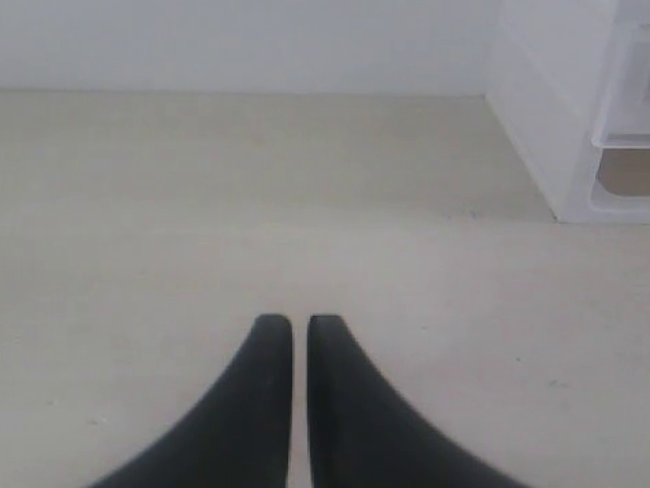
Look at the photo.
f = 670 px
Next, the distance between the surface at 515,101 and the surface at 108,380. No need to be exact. 0.40 meters
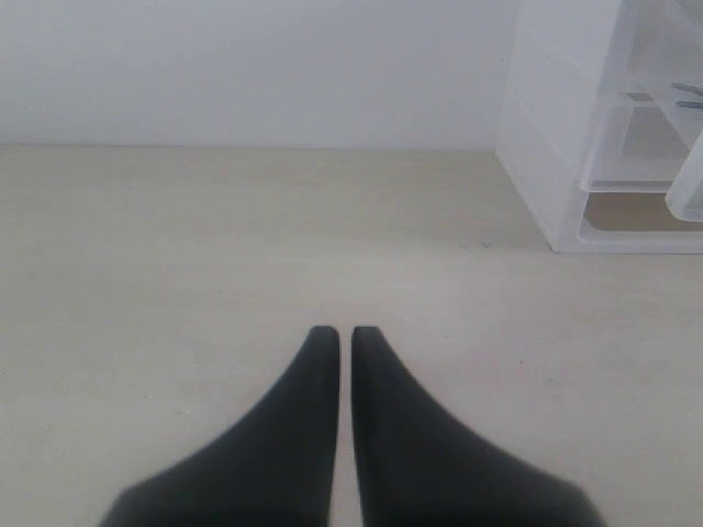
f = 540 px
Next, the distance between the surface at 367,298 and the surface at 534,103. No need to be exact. 0.26 meters
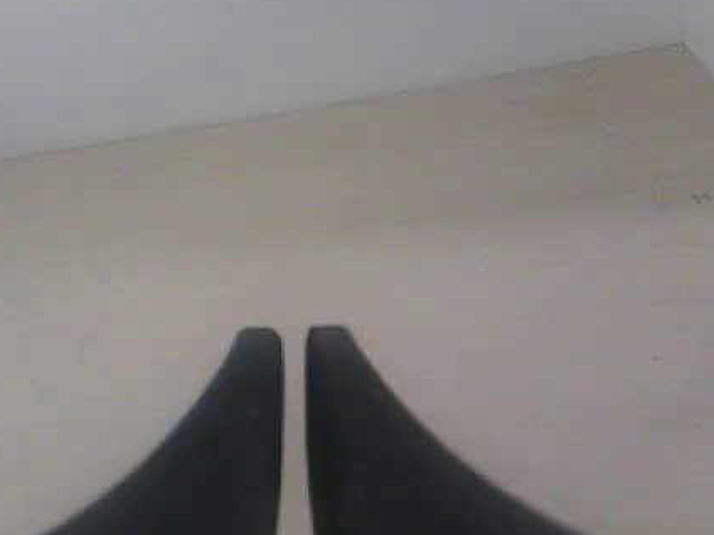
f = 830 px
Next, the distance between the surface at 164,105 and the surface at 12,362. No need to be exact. 0.27 meters
